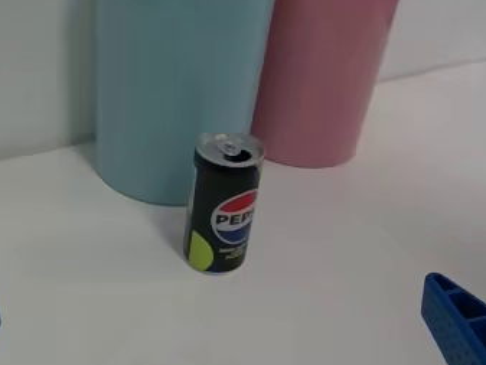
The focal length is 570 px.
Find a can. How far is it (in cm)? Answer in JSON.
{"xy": [222, 204], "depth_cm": 41.5}
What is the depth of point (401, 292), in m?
0.446
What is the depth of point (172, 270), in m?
0.447
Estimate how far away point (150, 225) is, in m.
0.497
